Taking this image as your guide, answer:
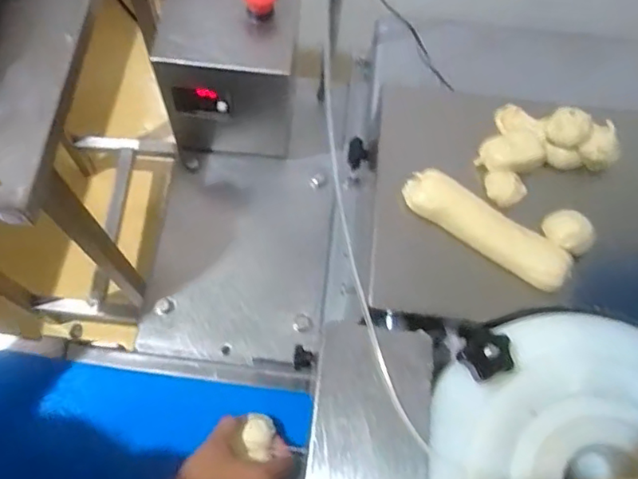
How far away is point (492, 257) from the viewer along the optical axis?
0.482 m

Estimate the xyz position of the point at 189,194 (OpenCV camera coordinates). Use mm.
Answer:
(-167, -58, 725)

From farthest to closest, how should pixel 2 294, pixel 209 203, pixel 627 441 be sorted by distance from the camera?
pixel 2 294 > pixel 209 203 > pixel 627 441

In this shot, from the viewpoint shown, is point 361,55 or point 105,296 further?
point 105,296

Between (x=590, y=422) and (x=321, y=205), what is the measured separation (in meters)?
0.399

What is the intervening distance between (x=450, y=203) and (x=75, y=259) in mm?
1139

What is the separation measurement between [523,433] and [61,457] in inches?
17.22

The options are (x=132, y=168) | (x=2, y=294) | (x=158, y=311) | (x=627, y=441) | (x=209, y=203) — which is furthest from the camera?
(x=132, y=168)

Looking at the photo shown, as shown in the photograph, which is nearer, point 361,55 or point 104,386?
point 104,386

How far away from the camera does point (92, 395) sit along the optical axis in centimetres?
58.5

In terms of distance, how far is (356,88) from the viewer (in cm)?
76.9

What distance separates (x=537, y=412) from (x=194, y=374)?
0.346m

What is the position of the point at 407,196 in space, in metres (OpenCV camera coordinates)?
(0.076, -0.037, 0.497)

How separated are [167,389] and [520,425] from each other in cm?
35.2

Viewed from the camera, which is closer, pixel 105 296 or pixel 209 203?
pixel 209 203

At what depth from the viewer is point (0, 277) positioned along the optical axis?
3.756 feet

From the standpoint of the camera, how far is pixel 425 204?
0.488m

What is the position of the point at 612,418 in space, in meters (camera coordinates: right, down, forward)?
(0.214, 0.131, 0.429)

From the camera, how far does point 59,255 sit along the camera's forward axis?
1.359 meters

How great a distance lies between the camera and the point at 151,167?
5.068ft

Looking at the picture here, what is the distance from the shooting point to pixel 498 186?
0.509 m

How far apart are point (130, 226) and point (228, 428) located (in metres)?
1.001

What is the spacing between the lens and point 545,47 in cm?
73.2
